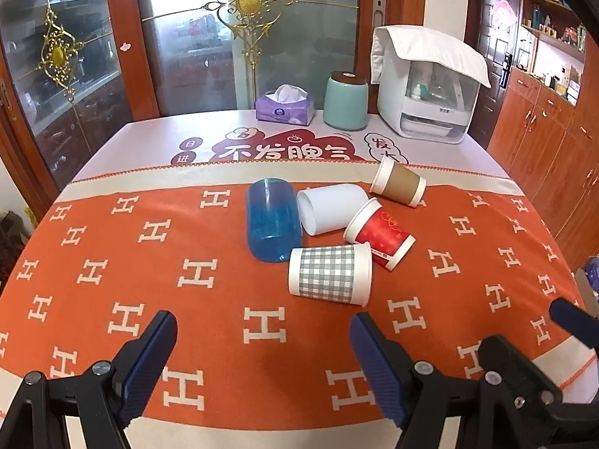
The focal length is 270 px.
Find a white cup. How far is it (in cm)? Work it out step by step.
Position in the image: (325, 209)
Edge pixels: (330, 185), (337, 229)
Size in the image = sqrt((337 - 330)^2 + (229 - 185)^2) = 45 px
True size: about 6.2 cm
Depth = focal length * true size / size in the image = 270 * 6.2 / 45 = 37.2 cm
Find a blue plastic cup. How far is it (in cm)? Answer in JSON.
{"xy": [275, 232], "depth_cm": 31.6}
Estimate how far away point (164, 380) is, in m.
0.248
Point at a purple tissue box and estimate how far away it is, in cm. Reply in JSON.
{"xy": [298, 112], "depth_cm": 60.3}
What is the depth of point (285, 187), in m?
0.362
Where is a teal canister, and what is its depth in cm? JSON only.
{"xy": [347, 90], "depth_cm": 53.4}
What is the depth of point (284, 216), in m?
0.332
